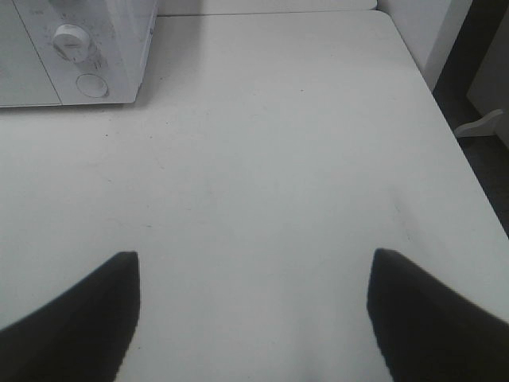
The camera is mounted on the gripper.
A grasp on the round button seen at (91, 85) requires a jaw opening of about 3.5 centimeters.
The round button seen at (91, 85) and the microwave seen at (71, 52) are 5.9 centimeters apart.
